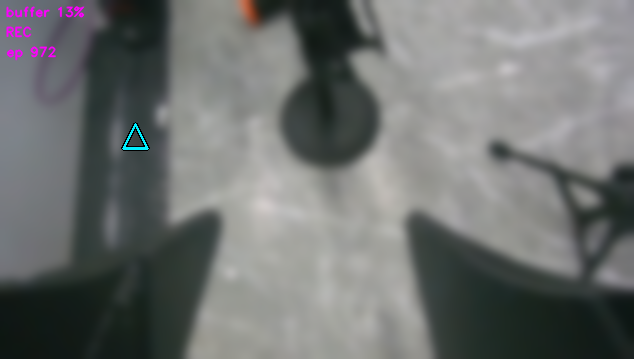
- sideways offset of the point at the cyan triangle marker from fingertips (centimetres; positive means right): -23.6
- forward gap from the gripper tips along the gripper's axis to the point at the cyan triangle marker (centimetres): 22.6
